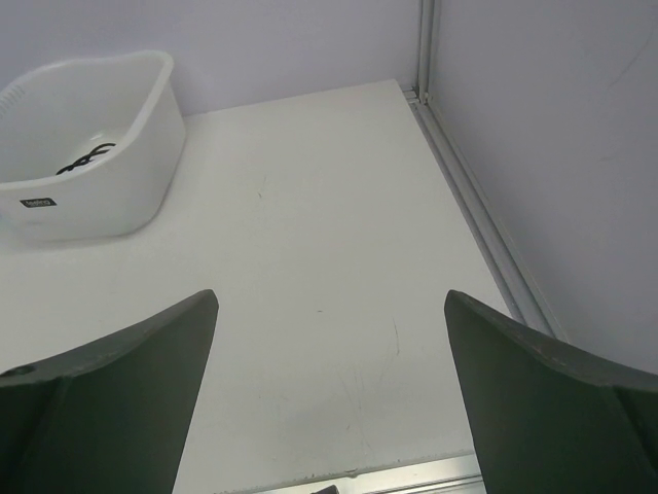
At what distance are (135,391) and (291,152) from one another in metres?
0.657

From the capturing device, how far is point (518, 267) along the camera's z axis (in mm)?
538

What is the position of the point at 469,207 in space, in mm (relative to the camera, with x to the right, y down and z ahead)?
(210, -68, 604)

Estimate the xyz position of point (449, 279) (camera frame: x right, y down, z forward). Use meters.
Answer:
(0.152, 0.034, 0.508)

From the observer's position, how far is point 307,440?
40.5cm

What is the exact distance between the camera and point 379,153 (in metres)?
0.682

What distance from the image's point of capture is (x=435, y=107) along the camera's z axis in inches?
31.40

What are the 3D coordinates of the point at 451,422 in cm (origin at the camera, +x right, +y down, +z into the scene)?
(12.2, 17.1, 40.1)

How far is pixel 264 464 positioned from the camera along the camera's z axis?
396 millimetres

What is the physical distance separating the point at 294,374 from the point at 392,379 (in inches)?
4.28

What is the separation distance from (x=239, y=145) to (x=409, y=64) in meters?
0.391

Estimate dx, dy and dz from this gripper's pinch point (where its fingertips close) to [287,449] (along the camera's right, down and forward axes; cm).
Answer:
(-4.2, 18.1, 25.3)

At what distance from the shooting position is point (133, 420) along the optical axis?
88 mm

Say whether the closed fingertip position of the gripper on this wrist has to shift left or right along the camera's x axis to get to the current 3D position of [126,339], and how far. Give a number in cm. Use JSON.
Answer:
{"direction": "left", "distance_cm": 4.6}

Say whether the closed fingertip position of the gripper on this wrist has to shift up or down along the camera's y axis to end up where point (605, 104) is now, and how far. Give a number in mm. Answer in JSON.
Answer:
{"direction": "up", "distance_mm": 153}

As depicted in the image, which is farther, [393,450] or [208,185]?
[208,185]

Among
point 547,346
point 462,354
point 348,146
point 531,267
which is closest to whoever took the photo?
point 547,346

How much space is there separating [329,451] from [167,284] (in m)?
0.313

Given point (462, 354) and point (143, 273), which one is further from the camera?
point (143, 273)

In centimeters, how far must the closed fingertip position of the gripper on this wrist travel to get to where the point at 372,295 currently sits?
36.1

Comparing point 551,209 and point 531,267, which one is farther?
point 531,267

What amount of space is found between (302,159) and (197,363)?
601 millimetres

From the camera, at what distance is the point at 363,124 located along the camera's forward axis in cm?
74.3

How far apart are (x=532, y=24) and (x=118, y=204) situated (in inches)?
22.72

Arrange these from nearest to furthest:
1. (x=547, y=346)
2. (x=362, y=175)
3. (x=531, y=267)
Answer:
1. (x=547, y=346)
2. (x=531, y=267)
3. (x=362, y=175)

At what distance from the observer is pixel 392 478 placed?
375 mm

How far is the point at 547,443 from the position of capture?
7.8 centimetres
